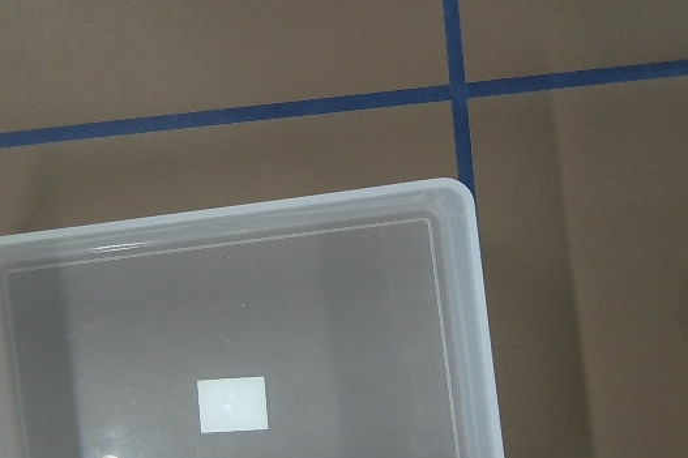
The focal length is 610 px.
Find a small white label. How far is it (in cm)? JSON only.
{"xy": [231, 403], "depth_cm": 39.4}
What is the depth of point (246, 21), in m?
0.392
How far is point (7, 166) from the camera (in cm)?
40.2
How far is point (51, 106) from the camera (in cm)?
40.0
